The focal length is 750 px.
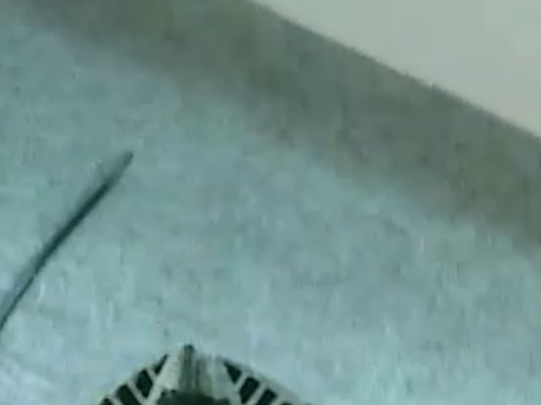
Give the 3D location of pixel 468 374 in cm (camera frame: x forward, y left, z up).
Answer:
(40.7, -10.6, -9.3)

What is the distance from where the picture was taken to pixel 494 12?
0.48 meters

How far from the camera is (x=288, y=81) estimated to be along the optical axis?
48.8cm

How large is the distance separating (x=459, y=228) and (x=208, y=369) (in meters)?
0.38

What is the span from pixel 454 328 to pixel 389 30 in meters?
0.21

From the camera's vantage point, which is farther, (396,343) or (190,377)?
(396,343)

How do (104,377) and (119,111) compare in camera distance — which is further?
(119,111)

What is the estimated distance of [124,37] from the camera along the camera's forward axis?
1.494 ft

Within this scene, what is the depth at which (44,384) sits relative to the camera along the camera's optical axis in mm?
318

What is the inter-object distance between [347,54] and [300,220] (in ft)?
0.51

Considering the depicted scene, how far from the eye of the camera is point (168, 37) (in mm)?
469

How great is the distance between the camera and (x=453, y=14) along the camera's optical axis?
490 millimetres

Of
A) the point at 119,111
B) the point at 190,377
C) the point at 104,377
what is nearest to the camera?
the point at 190,377

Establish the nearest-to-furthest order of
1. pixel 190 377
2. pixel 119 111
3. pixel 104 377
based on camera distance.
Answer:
pixel 190 377 → pixel 104 377 → pixel 119 111

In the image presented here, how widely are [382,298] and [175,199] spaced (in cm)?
12.6

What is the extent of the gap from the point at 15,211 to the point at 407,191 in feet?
0.77

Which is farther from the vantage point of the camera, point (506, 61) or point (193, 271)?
point (506, 61)

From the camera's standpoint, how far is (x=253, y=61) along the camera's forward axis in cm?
48.6

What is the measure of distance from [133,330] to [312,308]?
97 millimetres

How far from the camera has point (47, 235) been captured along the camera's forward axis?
359mm

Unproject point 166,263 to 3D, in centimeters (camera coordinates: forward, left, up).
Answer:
(37.5, 5.2, -3.1)

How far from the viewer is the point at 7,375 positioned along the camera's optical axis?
31.4cm

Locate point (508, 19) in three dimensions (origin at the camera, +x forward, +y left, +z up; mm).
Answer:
(483, -150, 116)
